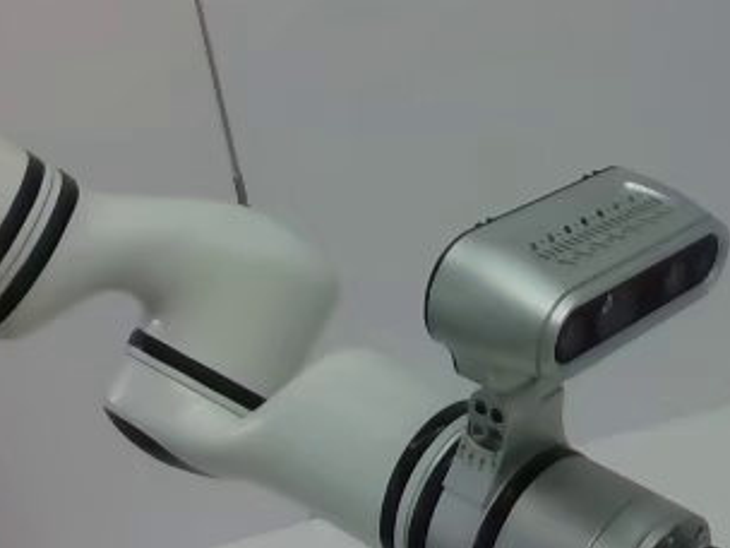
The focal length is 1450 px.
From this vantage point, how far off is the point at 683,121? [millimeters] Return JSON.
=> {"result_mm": 867}
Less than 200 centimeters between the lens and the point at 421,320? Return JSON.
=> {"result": true}
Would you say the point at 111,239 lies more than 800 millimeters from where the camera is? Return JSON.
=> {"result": false}
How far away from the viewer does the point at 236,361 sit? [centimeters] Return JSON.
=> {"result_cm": 51.0}
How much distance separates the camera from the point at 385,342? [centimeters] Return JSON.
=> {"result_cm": 84.9}
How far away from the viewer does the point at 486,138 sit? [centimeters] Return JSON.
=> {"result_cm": 84.0}
